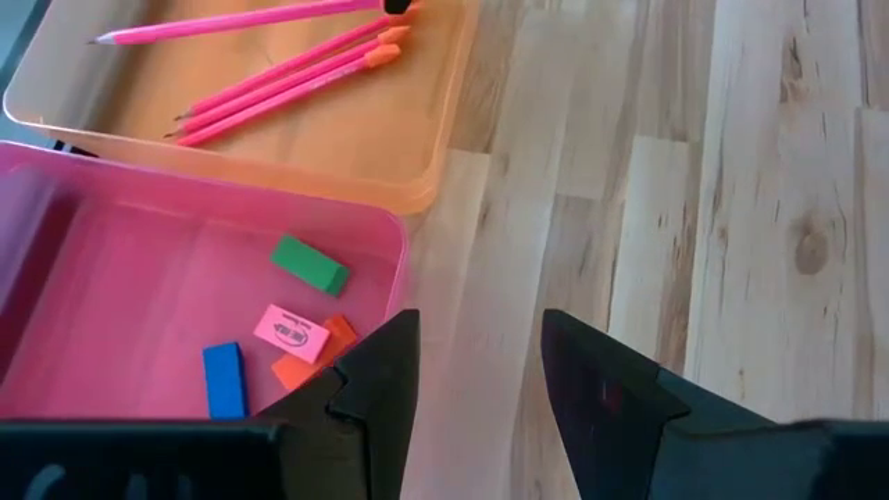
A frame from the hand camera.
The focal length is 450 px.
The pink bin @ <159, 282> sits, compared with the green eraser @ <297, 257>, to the left in the photo.
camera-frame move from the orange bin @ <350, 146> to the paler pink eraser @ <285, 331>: 0.03 m left, 0.12 m down and 0.04 m back
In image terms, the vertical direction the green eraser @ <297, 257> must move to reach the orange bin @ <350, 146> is up.
